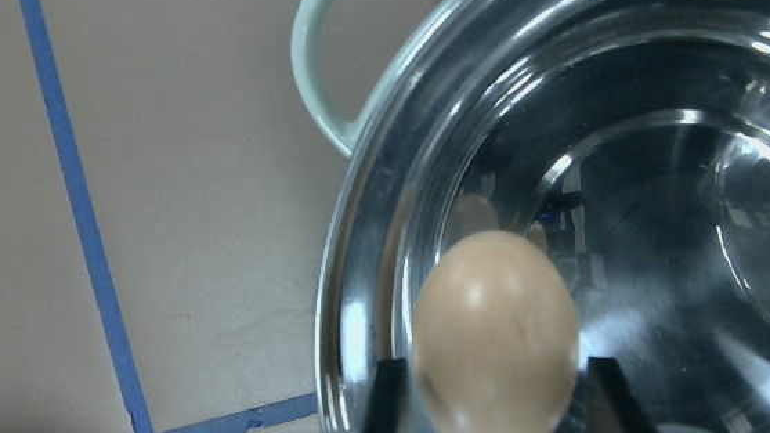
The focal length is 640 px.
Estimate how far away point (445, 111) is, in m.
0.181
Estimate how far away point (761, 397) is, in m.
0.251
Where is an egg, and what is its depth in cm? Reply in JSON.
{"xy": [492, 364], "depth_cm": 14.5}
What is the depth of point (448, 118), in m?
0.183
